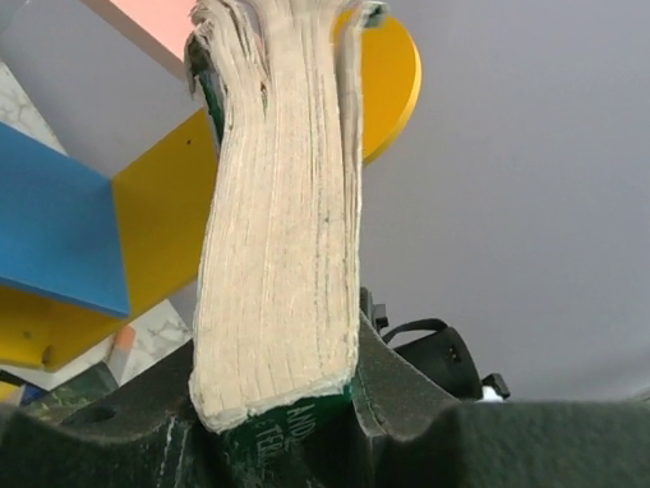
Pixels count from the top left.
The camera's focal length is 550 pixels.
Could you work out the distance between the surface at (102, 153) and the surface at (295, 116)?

89.1cm.

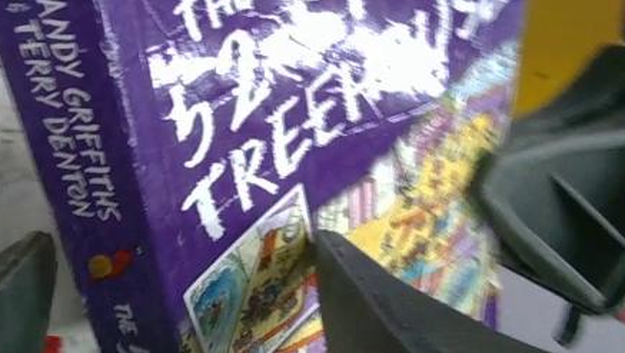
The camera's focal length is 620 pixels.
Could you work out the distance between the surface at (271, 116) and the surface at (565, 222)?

14.6cm.

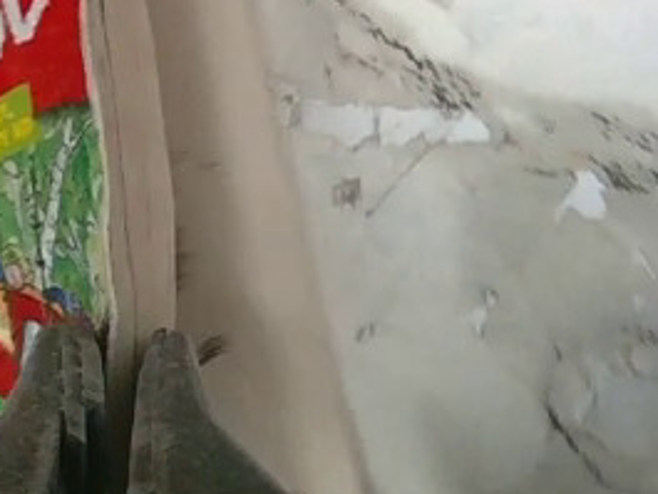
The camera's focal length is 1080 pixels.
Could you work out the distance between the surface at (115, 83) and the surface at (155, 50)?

1.5cm.

